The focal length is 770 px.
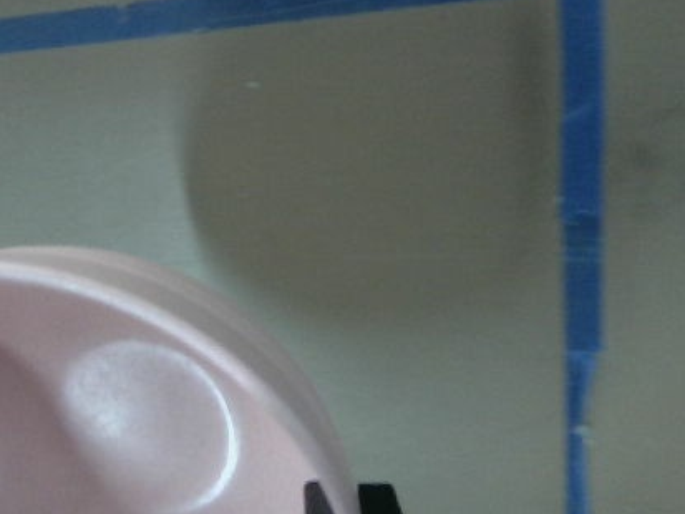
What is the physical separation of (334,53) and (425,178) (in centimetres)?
4.1

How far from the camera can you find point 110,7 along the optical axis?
20.8 centimetres

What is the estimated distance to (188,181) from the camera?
22.2 centimetres

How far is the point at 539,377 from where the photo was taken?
0.731ft

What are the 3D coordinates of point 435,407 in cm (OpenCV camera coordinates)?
(2.8, 4.5, 23.3)

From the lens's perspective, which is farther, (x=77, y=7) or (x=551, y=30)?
(x=77, y=7)

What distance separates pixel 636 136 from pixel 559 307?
0.162ft

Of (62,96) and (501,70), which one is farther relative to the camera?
(62,96)

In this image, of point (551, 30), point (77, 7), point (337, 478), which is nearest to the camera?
point (337, 478)

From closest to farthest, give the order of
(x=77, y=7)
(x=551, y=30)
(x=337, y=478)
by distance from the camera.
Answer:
(x=337, y=478), (x=551, y=30), (x=77, y=7)

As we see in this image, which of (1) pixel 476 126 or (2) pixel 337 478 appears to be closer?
(2) pixel 337 478

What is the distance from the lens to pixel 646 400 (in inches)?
8.61

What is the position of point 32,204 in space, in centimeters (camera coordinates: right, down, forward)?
(-9.7, -1.6, 23.6)

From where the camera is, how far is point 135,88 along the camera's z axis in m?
0.215

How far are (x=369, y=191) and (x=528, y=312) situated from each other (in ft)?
0.181

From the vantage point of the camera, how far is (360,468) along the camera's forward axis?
24.6cm

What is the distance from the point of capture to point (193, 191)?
0.223m

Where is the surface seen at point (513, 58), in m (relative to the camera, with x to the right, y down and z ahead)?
(0.042, -0.049, 0.193)

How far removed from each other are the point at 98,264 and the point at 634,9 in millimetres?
135

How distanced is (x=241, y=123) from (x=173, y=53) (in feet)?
0.087

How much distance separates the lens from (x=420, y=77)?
0.653 feet

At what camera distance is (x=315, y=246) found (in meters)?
0.222

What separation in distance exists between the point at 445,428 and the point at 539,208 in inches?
2.92
